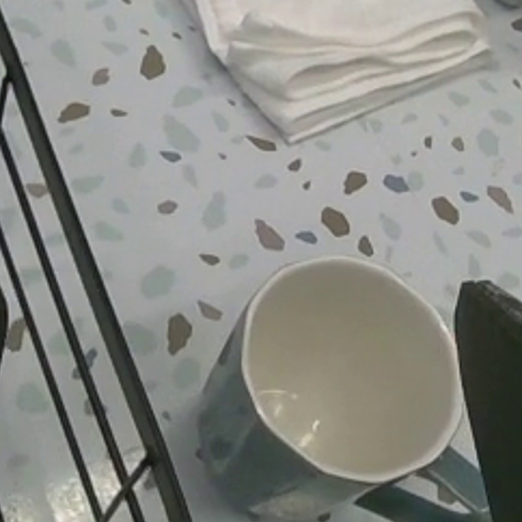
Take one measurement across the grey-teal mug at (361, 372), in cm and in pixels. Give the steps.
Physical span ≈ 8.4 cm
Edges: (342, 502), (377, 266)
Apparent span = √((377 − 342)² + (502 − 266)²) = 239 px
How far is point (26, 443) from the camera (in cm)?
35.5
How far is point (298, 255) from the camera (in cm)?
44.4
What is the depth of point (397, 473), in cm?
27.4
